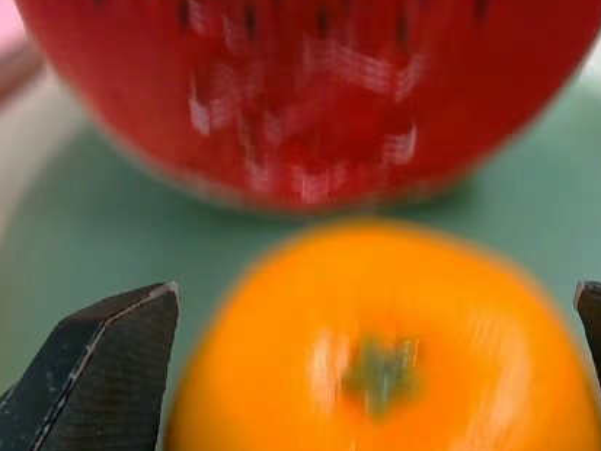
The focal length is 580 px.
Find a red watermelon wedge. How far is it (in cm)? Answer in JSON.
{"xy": [291, 54], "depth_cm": 14.7}
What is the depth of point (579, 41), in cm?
13.6
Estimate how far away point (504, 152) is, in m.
0.183
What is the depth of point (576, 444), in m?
0.073
